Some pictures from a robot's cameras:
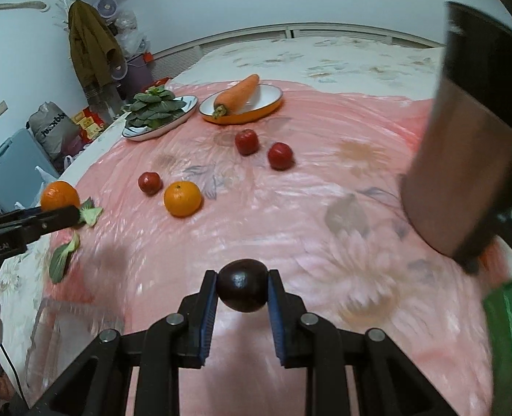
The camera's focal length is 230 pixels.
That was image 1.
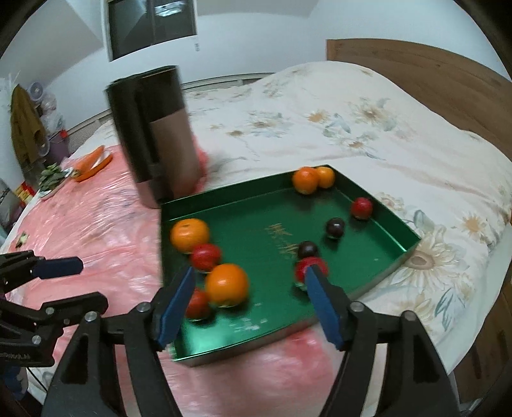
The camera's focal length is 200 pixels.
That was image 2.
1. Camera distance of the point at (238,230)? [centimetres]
26.4 cm
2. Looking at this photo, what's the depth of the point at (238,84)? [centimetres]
169.7 cm
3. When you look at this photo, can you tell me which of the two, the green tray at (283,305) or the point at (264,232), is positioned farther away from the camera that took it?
the point at (264,232)
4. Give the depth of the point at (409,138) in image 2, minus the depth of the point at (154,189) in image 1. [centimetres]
11.4 cm
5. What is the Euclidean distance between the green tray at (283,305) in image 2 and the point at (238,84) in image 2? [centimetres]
208.5 cm
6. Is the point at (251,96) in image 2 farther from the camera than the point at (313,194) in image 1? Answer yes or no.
yes
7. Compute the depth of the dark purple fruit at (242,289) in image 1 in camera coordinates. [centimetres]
10.5 cm
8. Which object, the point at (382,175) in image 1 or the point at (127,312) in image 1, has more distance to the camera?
the point at (382,175) in image 1
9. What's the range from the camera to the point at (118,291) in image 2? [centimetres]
18.3 cm
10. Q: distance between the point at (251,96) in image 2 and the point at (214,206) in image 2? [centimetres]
83.8 cm
